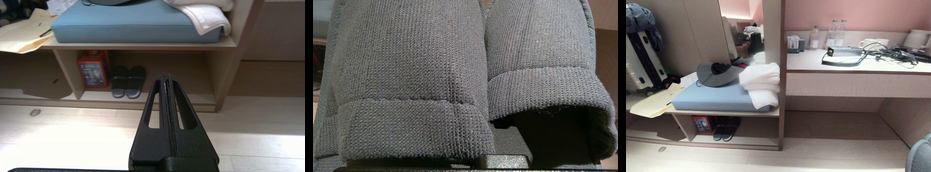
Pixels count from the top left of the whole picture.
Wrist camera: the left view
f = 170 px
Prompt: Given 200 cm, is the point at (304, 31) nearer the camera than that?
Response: yes

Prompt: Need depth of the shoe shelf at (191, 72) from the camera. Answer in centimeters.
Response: 110.1 cm

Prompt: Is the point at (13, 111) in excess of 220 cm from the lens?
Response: no

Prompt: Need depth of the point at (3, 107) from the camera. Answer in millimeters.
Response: 1023 mm

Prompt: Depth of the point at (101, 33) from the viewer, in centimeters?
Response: 69.7 cm

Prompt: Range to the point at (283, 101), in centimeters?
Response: 99.3 cm

